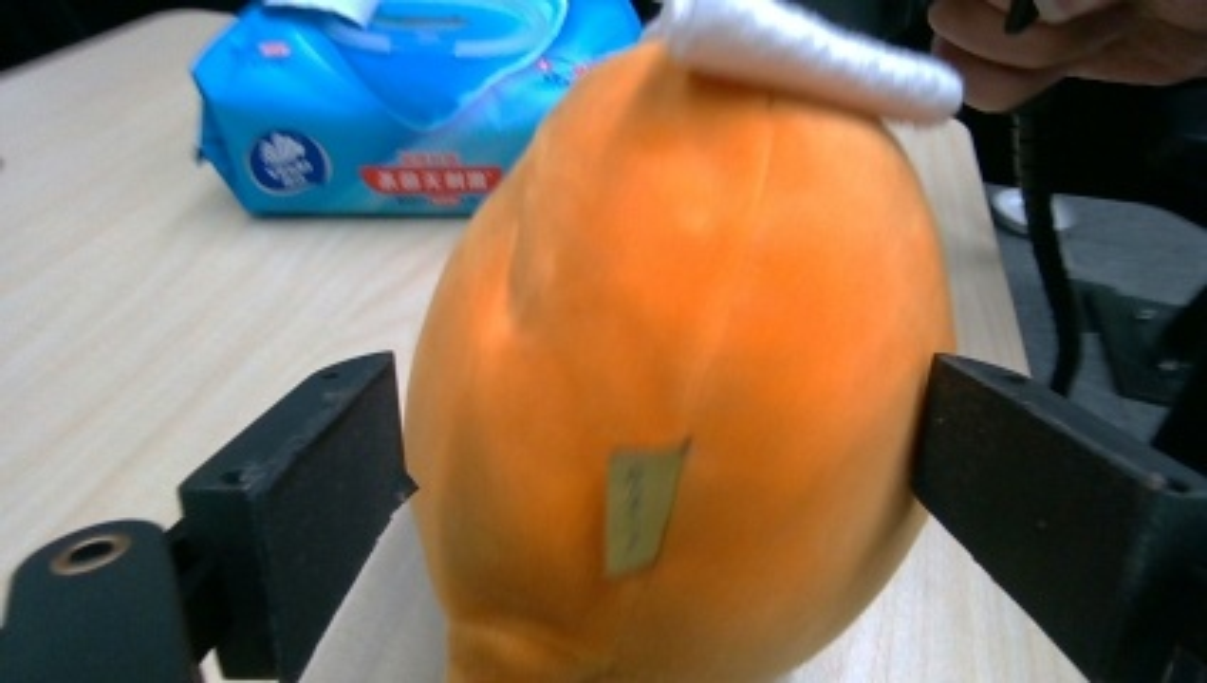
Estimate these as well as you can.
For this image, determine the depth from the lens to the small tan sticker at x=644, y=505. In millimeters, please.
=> 76 millimeters.
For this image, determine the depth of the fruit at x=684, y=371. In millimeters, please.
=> 75 millimeters.
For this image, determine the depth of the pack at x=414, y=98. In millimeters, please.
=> 254 millimeters.
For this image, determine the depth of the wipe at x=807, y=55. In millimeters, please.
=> 83 millimeters.
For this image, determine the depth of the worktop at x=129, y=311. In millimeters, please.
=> 246 millimeters.
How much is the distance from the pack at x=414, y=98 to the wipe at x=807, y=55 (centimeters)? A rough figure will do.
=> 21 centimeters.
